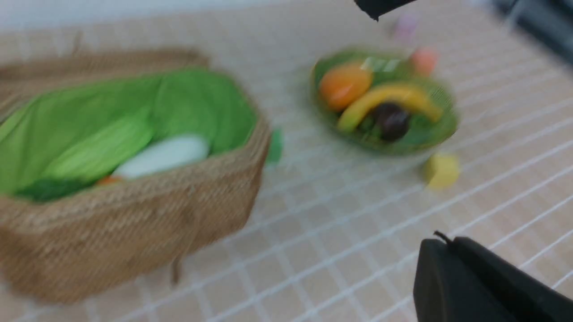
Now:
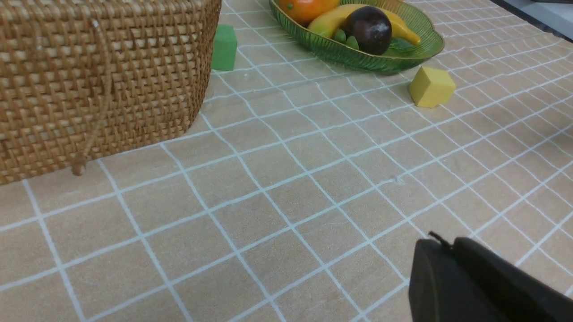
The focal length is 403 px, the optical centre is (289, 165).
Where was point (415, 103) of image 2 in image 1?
[426, 184]
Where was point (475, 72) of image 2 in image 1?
[488, 143]
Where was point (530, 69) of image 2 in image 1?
[544, 134]
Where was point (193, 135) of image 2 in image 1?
[245, 230]
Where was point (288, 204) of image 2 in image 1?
[312, 289]
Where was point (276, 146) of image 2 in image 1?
[306, 236]
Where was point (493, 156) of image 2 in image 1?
[488, 235]
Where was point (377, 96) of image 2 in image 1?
[392, 179]
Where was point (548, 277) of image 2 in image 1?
out of view
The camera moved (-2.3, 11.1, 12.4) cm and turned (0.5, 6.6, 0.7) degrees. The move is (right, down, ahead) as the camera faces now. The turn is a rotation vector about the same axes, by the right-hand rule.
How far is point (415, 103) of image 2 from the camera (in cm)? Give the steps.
Same point in image 1: (426, 184)
Lens distortion: small
Without the rotation = (426, 184) rotated by (-0.5, -6.6, -0.7) degrees = (376, 186)
Shift in y = 186 - 103 = 83 px
Pixels from centre = 186 - 165 = 21 px
Depth = (focal length · move down - pixels from centre · move ahead) / shift = (403 · 11.1 - 21 · 12.4) / 83 = (4473.3 - 260.4) / 83 = 4212.9 / 83 = 50.8 cm
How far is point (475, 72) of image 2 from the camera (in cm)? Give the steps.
Same point in image 1: (488, 143)
Lens distortion: small
Without the rotation = (488, 143) rotated by (-0.5, -6.6, -0.7) degrees = (433, 145)
Shift in y = 145 - 72 = 73 px
Pixels from centre = 145 - 165 = -20 px
Depth = (focal length · move down - pixels from centre · move ahead) / shift = (403 · 11.1 - (-20) · 12.4) / 73 = (4473.3 - (-248)) / 73 = 4721.3 / 73 = 64.7 cm
